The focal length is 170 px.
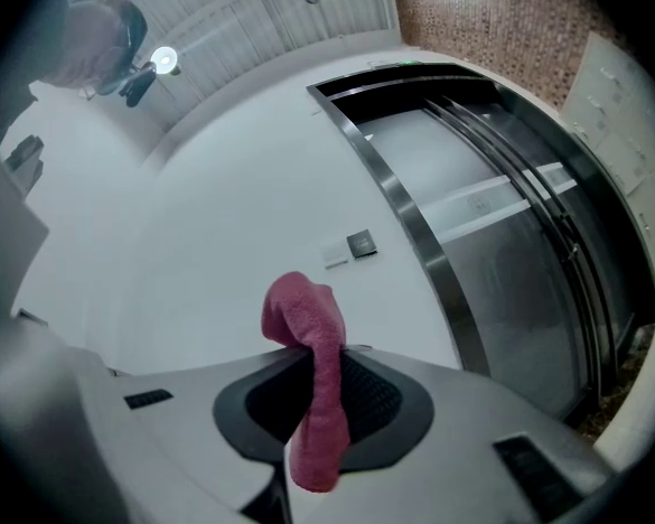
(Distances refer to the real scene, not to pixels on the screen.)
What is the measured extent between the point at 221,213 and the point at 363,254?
0.847m

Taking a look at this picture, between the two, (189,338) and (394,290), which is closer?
(394,290)

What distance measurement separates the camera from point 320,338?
9.6cm

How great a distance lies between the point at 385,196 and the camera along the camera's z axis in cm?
59.6

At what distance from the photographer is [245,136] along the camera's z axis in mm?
1187

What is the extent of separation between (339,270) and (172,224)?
4.614ft

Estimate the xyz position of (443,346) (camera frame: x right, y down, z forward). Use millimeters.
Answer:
(336, 247, 408)

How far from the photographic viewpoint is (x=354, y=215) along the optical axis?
24.74 inches

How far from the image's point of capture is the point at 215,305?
67.5 cm

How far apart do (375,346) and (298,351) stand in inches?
17.80

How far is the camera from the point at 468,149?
0.774 metres

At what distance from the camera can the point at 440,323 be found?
0.432 metres

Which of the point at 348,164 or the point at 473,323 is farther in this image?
the point at 348,164

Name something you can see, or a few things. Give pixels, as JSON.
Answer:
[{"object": "cloth", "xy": [303, 312]}]

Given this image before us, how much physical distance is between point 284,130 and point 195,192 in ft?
2.821

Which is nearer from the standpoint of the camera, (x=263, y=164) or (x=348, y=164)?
(x=348, y=164)

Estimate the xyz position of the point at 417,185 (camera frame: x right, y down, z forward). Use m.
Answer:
(0.482, -0.410, 0.801)

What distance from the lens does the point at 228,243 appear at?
0.771 metres
